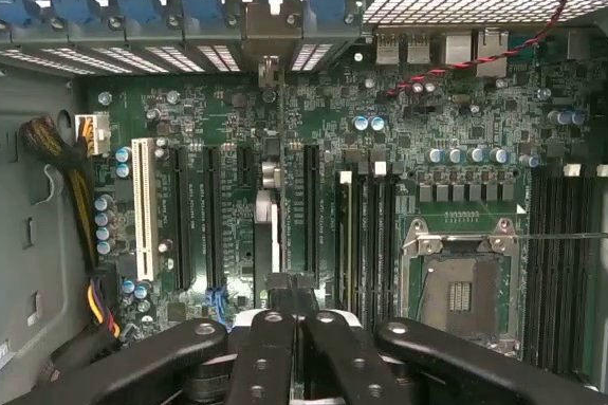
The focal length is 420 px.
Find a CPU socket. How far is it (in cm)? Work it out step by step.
Position in the image: (461, 287)
Edge pixels: (401, 283), (519, 286)
Apparent span = √((519 - 401)² + (286 - 283)²) = 118 px
True span ≈ 7.7 cm
Depth = focal length · true span / apparent span = 420 · 7.7 / 118 = 27.4 cm
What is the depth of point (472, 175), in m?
0.26
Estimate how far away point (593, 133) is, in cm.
25.8
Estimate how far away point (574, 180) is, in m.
0.26
